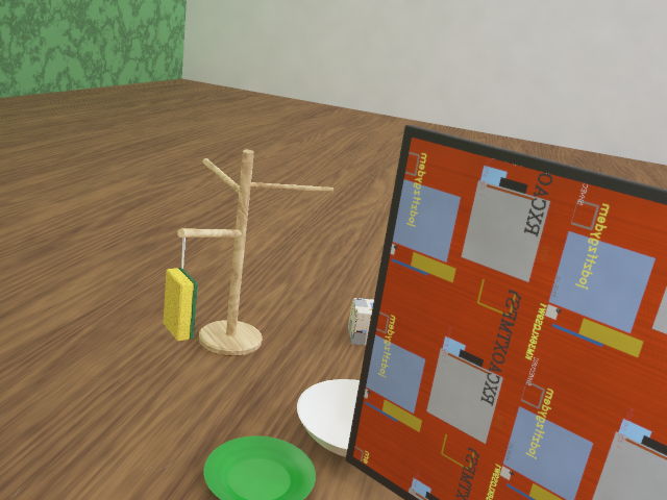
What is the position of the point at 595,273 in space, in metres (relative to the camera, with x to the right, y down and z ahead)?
(0.193, 0.017, 0.470)

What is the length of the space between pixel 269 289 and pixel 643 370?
97.1 centimetres

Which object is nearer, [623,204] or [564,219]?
[623,204]

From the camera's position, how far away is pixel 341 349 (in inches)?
45.58

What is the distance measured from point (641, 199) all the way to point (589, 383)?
146 mm

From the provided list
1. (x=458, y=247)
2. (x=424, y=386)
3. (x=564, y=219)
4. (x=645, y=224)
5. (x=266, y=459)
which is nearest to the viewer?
(x=645, y=224)

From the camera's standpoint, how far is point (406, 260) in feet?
1.89

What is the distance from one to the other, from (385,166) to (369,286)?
53.07 inches

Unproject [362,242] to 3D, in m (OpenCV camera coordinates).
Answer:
(0.078, -0.021, 1.737)

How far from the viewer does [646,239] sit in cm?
44.3

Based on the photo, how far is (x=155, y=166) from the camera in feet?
7.16

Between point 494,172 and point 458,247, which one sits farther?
point 458,247

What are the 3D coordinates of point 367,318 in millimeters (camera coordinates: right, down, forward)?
(62, 125, 1164)

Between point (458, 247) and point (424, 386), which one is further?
point (424, 386)

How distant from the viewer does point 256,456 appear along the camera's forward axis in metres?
0.84

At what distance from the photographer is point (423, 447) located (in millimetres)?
601

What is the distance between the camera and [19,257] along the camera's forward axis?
1.33m

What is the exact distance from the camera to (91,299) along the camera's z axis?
120.3 centimetres

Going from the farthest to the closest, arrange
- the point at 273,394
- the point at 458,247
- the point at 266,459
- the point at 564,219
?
1. the point at 273,394
2. the point at 266,459
3. the point at 458,247
4. the point at 564,219

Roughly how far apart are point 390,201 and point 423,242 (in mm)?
1632

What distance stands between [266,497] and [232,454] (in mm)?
81

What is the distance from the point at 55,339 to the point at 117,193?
33.85 inches

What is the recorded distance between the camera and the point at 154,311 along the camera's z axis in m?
1.19
